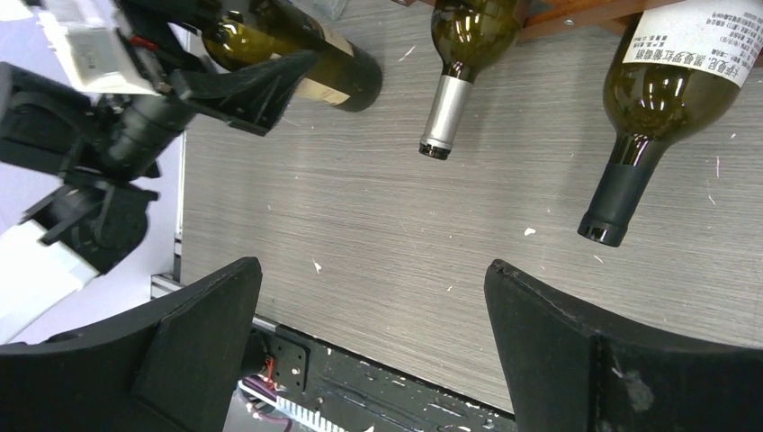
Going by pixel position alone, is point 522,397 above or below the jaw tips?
below
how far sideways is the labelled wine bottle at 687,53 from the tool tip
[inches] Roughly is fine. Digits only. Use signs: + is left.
-7
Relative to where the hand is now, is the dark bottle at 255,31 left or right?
left
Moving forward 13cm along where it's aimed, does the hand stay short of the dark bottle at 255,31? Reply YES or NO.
YES
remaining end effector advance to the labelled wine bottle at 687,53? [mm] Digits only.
135
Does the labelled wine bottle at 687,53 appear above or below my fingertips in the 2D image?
above
